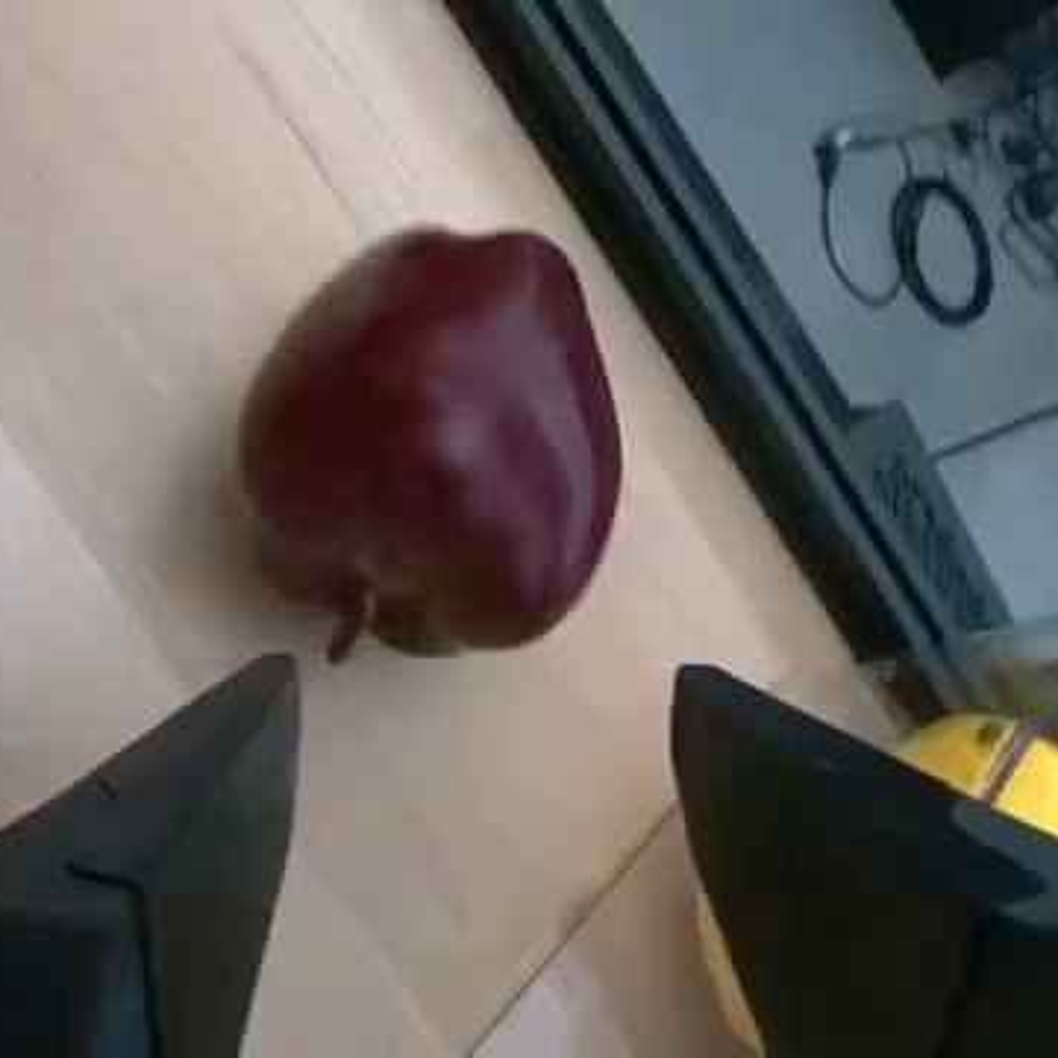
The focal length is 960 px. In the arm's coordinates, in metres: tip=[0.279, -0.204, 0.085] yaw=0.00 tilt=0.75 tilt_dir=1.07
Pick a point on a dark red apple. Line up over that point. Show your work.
Dark red apple: pixel (424, 424)
Where the gripper would land: (273, 742)
Offset right in the picture ≈ 0.000 m
Offset up in the picture ≈ 0.041 m
Picture right, in the arm's axes = (cos(yaw), sin(yaw)) = (cos(0.00), sin(0.00)) = (1.000, 0.000)
Picture up, in the arm's axes = (-sin(yaw), cos(yaw)) = (0.000, 1.000)
Move = offset right × picture right + offset up × picture up = 0.000 × (1.000, 0.000) + 0.041 × (0.000, 1.000) = (0.000, 0.041) m
New position = tip + move = (0.279, -0.204) + (0.000, 0.041) = (0.279, -0.163) m
Length of the move = √(0.000² + 0.041²) = 0.041 m
Lined up already (within 0.02 m)? 0.041 ≥ 0.02, so no
